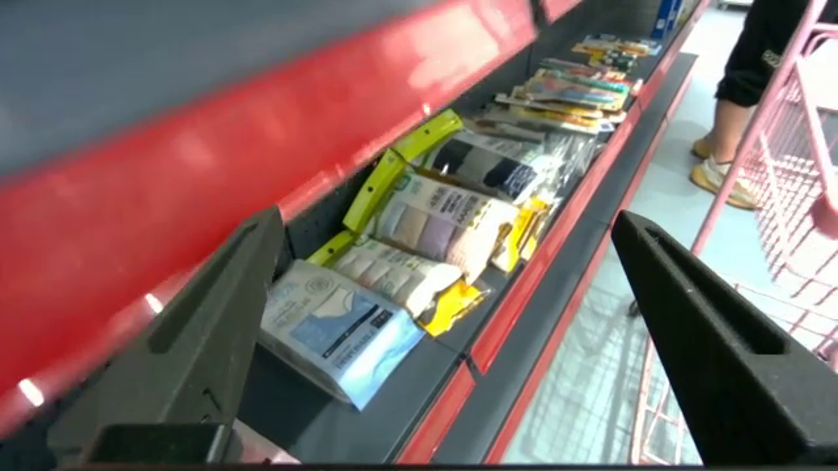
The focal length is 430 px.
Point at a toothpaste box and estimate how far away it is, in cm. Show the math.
Pixel: (338, 332)
Edge pixels: (303, 375), (363, 288)
Apparent span = √((363 - 303)² + (375 - 288)²) = 106 px
Real span ≈ 12.5 cm
Distance = focal length · real span / apparent span = 430 · 12.5 / 106 = 50.7 cm
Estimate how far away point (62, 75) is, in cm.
12.9
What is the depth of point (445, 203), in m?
0.630
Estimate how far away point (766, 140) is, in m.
0.637
